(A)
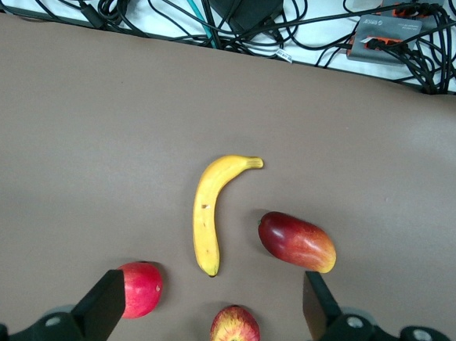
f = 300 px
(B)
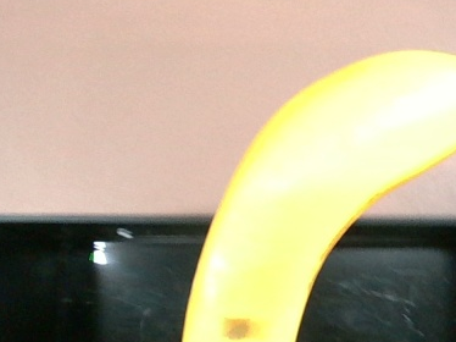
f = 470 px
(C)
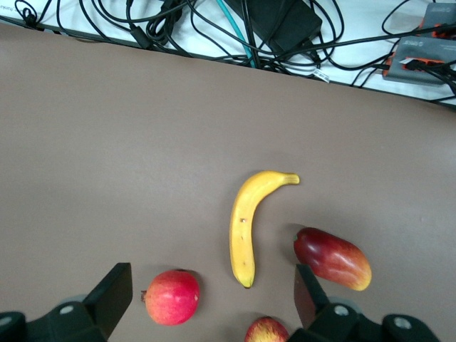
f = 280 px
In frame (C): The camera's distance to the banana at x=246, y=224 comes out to 42.0 cm.
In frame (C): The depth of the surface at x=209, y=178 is 46.7 cm.
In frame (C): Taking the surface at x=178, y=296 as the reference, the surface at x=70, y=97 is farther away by 11.2 cm.
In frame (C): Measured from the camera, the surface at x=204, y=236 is 45.8 cm away.
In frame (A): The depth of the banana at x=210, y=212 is 44.7 cm.
